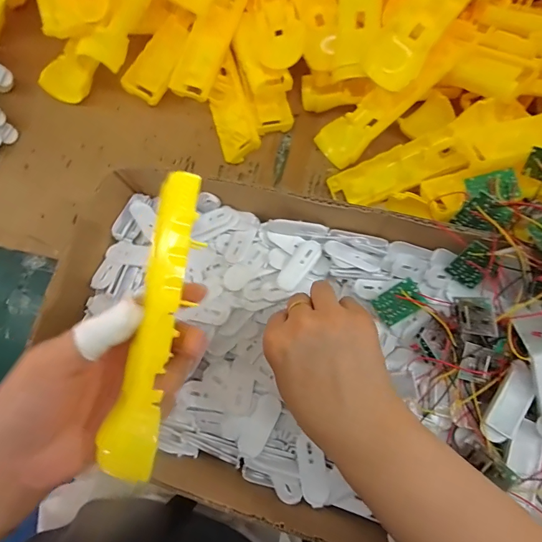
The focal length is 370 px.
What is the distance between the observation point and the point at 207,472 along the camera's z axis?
28.3 cm

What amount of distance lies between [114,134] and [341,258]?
29.3 centimetres

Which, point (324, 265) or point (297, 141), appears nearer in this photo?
point (324, 265)

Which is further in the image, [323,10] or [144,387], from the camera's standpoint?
[323,10]

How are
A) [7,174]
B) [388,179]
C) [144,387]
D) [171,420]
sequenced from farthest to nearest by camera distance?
[7,174] > [388,179] > [171,420] > [144,387]

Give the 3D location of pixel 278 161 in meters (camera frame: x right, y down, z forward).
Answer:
(0.008, -0.119, 0.400)

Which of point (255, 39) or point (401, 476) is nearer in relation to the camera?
point (401, 476)

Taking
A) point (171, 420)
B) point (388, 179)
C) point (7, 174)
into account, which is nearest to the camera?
point (171, 420)

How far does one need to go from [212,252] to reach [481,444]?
0.250 metres

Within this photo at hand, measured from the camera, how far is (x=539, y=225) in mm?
256

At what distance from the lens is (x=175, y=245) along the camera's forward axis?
0.203 metres

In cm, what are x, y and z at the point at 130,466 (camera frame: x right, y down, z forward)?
(-7.3, 10.1, 19.2)

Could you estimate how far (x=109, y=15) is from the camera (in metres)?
0.378

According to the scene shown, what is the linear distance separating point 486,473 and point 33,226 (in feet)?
1.485

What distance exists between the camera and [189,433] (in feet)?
0.972

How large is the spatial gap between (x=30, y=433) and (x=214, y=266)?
179 mm

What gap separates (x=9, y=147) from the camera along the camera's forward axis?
1.337 ft

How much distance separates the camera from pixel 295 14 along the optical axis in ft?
1.256

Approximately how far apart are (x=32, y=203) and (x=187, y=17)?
27.2cm

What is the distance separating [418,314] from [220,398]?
0.566 ft

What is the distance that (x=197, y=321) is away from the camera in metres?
0.310

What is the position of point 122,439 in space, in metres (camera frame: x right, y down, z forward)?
(-0.078, 0.089, 0.195)

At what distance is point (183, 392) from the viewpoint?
0.305m
